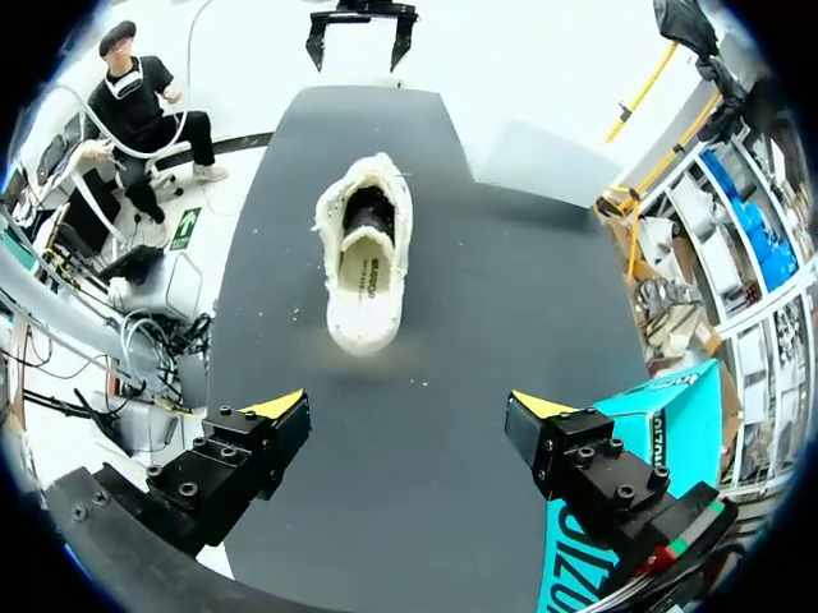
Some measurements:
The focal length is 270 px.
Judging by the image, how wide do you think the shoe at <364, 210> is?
approx. 79 millimetres
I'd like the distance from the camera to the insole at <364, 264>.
approx. 303 millimetres
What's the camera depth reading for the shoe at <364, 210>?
approx. 283 millimetres
